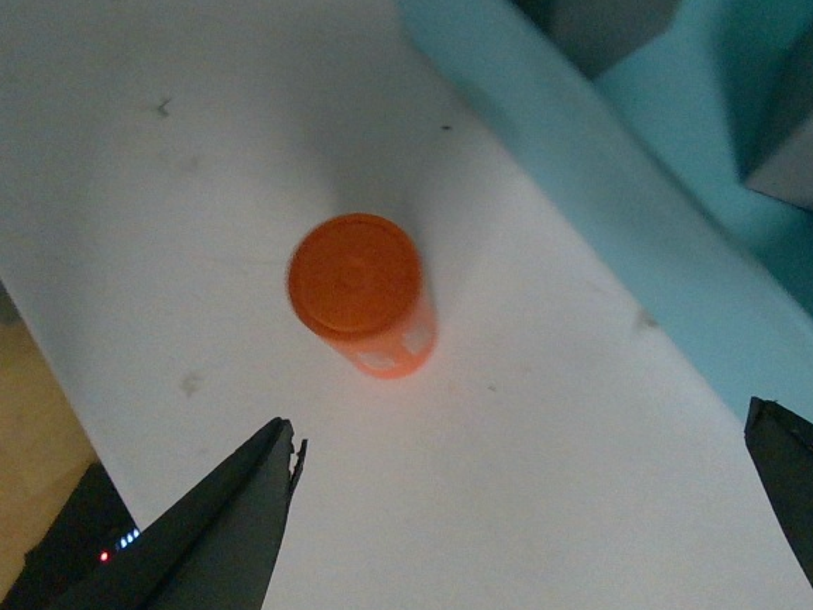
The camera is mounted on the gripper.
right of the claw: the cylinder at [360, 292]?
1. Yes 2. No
2
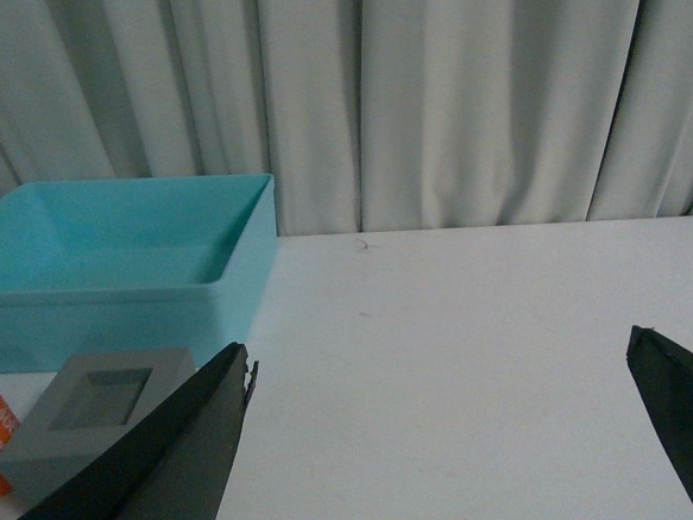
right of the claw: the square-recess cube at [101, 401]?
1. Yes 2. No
2
